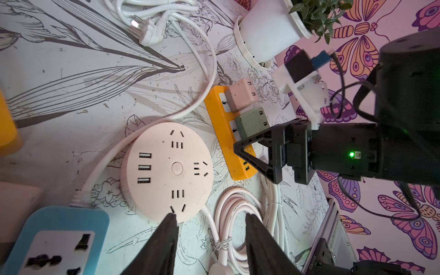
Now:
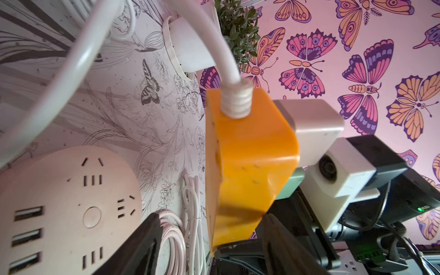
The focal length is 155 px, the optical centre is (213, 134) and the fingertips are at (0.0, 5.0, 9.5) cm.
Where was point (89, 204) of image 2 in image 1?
[175, 159]
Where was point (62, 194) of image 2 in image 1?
[159, 149]
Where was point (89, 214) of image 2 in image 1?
[175, 165]
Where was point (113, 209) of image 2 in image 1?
[191, 168]
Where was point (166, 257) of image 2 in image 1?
[243, 229]
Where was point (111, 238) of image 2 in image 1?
[189, 187]
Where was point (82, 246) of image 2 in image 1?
[171, 184]
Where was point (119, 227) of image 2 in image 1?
[195, 181]
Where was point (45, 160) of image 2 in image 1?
[150, 128]
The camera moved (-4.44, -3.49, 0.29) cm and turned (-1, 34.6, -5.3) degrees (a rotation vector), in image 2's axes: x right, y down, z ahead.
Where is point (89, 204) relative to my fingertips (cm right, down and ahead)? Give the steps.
Match in image 1: (175, 159)
Lens distortion: small
Corrected for the turn = (175, 159) rotated by (1, -34.6, 5.3) degrees = (35, 156)
Disparity in x = 35 − 89 = -54 px
Pixels from centre = 35 − 213 = -178 px
Depth = (focal length × move right − pixels from centre × move ahead) ÷ disparity = (155 × (-4.44) − (-178) × 0.29) ÷ (-54) = (-688.2 − (-51.62)) ÷ (-54) = -636.58 ÷ (-54) = 11.8 cm
Right of the camera ≈ -9.5 cm
Down from the camera ≈ 5.0 cm
From the fingertips = (right, down, depth) − fingertips = (-9.5, 5.0, 11.8) − (0.0, 5.0, 9.5) = (-9.5, 0.0, 2.3) cm
Would closing now pinch that exact spot? no
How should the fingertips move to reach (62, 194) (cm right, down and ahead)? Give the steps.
Match in image 1: (159, 149)
Lens distortion: small
Corrected for the turn = (159, 149) rotated by (1, -34.6, 5.3) degrees = (-1, 140)
Disparity in x = -1 − 62 = -63 px
Pixels from centre = -1 − 213 = -214 px
Depth = (focal length × move right − pixels from centre × move ahead) ÷ disparity = (155 × (-4.44) − (-214) × 0.29) ÷ (-63) = (-688.2 − (-62.06)) ÷ (-63) = -626.14 ÷ (-63) = 9.9 cm
Right of the camera = (x − centre x) × depth ÷ focal length = (62 − 213) × 9.9 ÷ 155 = -9.6 cm
Down from the camera = (y − centre y) × depth ÷ focal length = (194 − 134) × 9.9 ÷ 155 = 3.8 cm
From the fingertips = (right, down, depth) − fingertips = (-9.6, 3.8, 9.9) − (0.0, 5.0, 9.5) = (-9.6, -1.2, 0.4) cm
Would closing now pinch that exact spot? no
